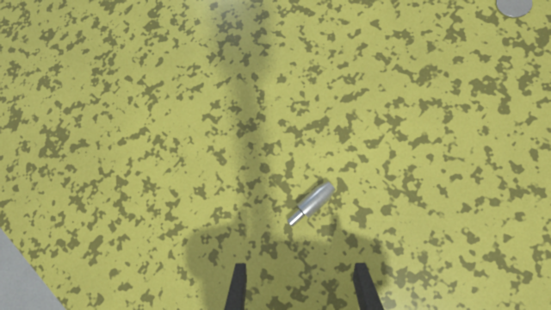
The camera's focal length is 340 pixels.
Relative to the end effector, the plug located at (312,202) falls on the right.
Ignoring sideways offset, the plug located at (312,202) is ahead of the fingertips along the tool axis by 0.05 m.
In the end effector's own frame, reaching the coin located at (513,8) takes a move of 0.14 m to the right, 0.09 m up and 0.13 m forward.
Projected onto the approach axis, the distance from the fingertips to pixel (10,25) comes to 0.19 m.
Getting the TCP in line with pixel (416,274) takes 0.07 m to the right and 0.03 m down.
